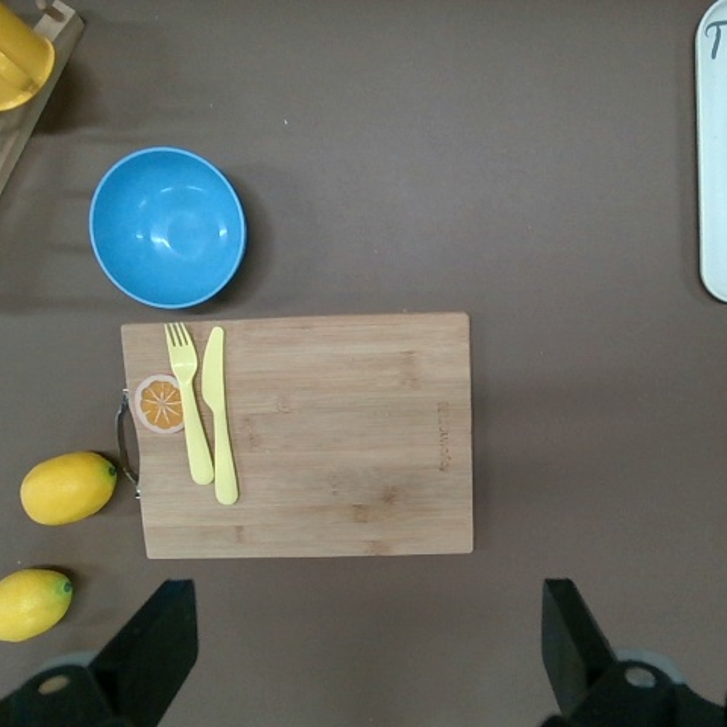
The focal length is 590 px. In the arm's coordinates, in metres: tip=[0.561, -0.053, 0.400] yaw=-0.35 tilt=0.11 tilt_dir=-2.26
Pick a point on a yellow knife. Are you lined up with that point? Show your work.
Yellow knife: at (212, 374)
Spot straight below the gripper: (411, 358)
Gap right in the picture ≈ -0.188 m
Gap up in the picture ≈ -0.012 m
Picture right, in the arm's axes = (cos(yaw), sin(yaw)) = (cos(-0.35), sin(-0.35)) = (0.939, -0.343)
Picture up, in the arm's axes = (-sin(yaw), cos(yaw)) = (0.343, 0.939)
Move = gap right × picture right + gap up × picture up = -0.188 × (0.939, -0.343) + (-0.012) × (0.343, 0.939) = (-0.181, 0.053) m
New position = tip + move = (0.561, -0.053) + (-0.181, 0.053) = (0.380, 0.000) m
Length of the move = √((-0.181)² + 0.053²) = 0.189 m
Lined up (within 0.02 m)? 0.189 ≥ 0.02, so no
